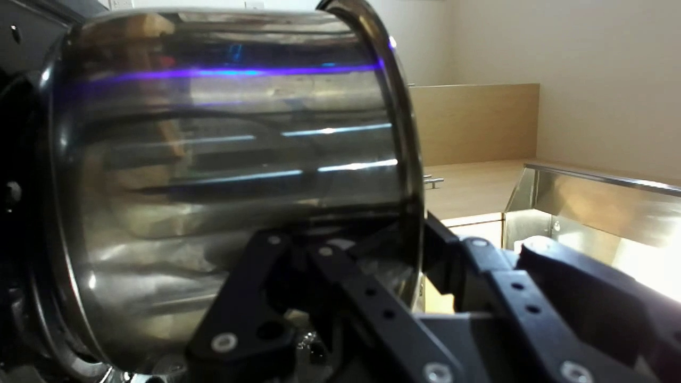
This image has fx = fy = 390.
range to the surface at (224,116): 132 millimetres.
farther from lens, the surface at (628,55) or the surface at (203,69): The surface at (628,55).
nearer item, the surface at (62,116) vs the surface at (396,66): The surface at (62,116).
